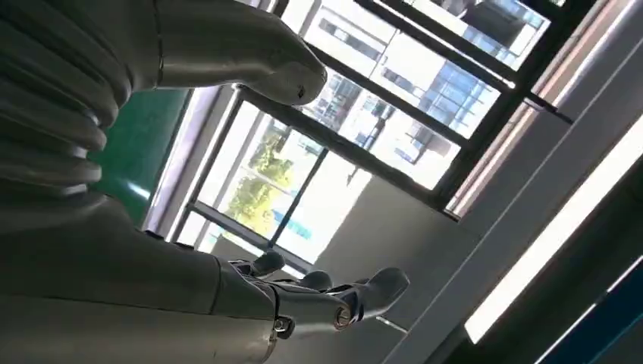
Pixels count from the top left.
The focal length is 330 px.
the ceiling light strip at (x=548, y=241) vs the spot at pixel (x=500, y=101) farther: the spot at pixel (x=500, y=101)
